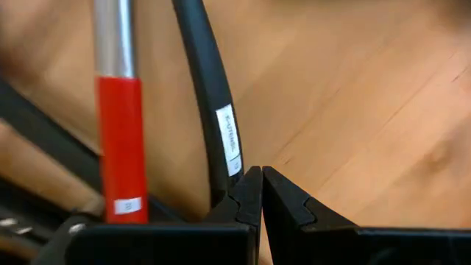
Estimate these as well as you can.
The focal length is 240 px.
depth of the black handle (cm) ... 12.2
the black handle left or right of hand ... left
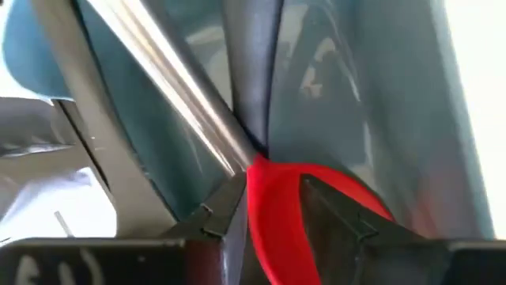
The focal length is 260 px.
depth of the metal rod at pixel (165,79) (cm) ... 9.4
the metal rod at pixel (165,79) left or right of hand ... left
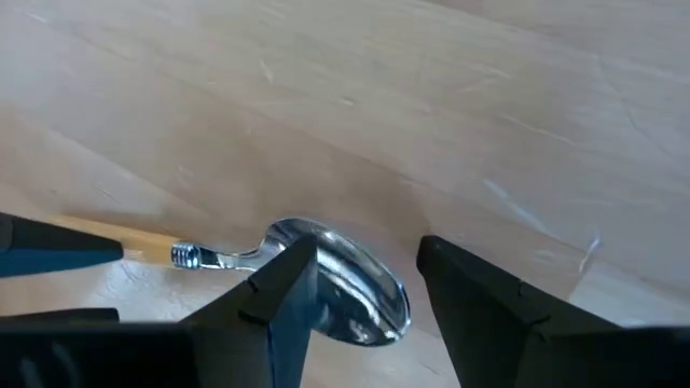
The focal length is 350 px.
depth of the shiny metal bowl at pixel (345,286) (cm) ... 10.9
